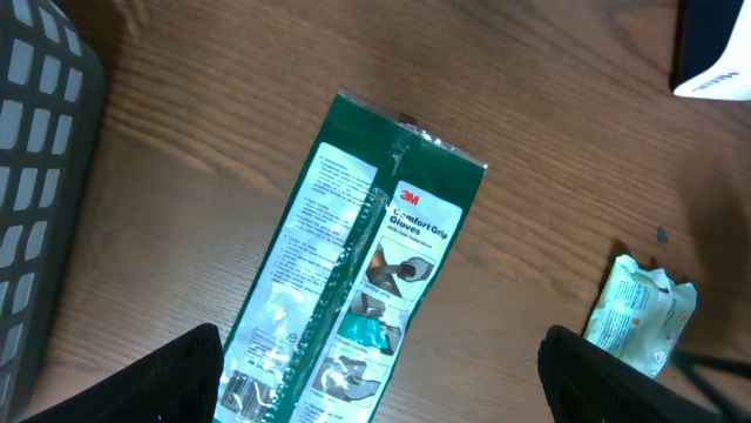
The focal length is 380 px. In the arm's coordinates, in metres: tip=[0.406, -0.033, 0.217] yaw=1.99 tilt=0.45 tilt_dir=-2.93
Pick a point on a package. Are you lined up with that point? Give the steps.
Package: pixel (351, 293)
Where the gripper would land: (350, 248)
Offset right in the picture ≈ 0.001 m
Offset up in the picture ≈ -0.035 m
Picture right, in the arm's axes = (cos(yaw), sin(yaw)) = (cos(1.99), sin(1.99)) = (-0.407, 0.913)
Picture up, in the arm's axes = (-sin(yaw), cos(yaw)) = (-0.913, -0.407)
Move = offset right × picture right + offset up × picture up = 0.001 × (-0.407, 0.913) + (-0.035) × (-0.913, -0.407) = (0.032, 0.015) m
Goal = tip + move = (0.406, -0.033) + (0.032, 0.015) = (0.438, -0.018) m
Length of the move = √(0.032² + 0.015²) = 0.035 m
Lined up (within 0.02 m)? 0.035 ≥ 0.02, so no
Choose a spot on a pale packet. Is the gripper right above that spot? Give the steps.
Pale packet: pixel (640, 311)
Where the gripper would land: (350, 248)
Offset right in the picture ≈ 0.258 m
Offset up in the picture ≈ -0.057 m
Picture right, in the arm's axes = (cos(yaw), sin(yaw)) = (cos(1.99), sin(1.99)) = (-0.407, 0.913)
Picture up, in the arm's axes = (-sin(yaw), cos(yaw)) = (-0.913, -0.407)
Move = offset right × picture right + offset up × picture up = 0.258 × (-0.407, 0.913) + (-0.057) × (-0.913, -0.407) = (-0.053, 0.259) m
Goal = tip + move = (0.406, -0.033) + (-0.053, 0.259) = (0.353, 0.226) m
Length of the move = √((-0.053)² + 0.259²) = 0.264 m
Lined up (within 0.02 m)? 0.264 ≥ 0.02, so no
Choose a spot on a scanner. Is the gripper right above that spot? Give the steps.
Scanner: pixel (716, 59)
Where the gripper would land: (350, 248)
Offset right in the picture ≈ 0.275 m
Offset up in the picture ≈ 0.150 m
Picture right, in the arm's axes = (cos(yaw), sin(yaw)) = (cos(1.99), sin(1.99)) = (-0.407, 0.913)
Picture up, in the arm's axes = (-sin(yaw), cos(yaw)) = (-0.913, -0.407)
Move = offset right × picture right + offset up × picture up = 0.275 × (-0.407, 0.913) + 0.150 × (-0.913, -0.407) = (-0.249, 0.190) m
Goal = tip + move = (0.406, -0.033) + (-0.249, 0.190) = (0.157, 0.157) m
Length of the move = √((-0.249)² + 0.190²) = 0.313 m
Lined up (within 0.02 m)? 0.313 ≥ 0.02, so no
